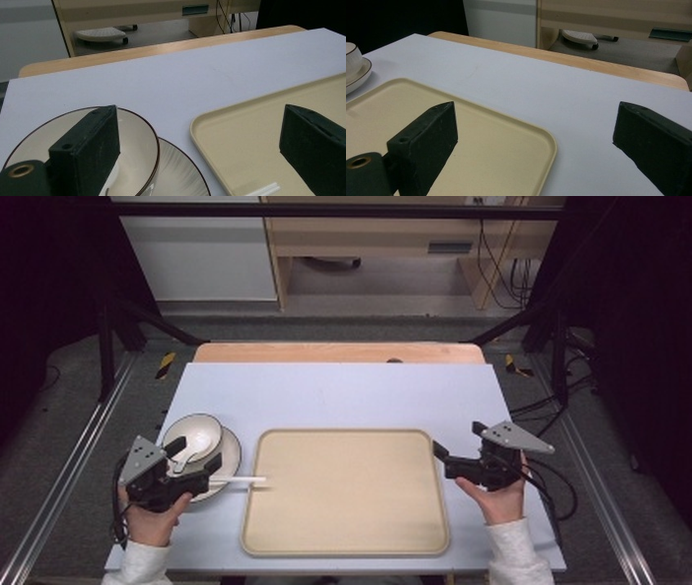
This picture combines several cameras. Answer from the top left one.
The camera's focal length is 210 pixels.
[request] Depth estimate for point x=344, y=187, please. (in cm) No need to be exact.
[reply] 6 centimetres
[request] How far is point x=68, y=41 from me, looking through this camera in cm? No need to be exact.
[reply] 128 centimetres
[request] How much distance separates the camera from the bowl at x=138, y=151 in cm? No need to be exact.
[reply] 20 centimetres
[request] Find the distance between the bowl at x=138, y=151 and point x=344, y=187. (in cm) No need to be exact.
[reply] 17 centimetres
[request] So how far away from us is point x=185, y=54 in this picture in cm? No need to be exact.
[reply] 46 centimetres
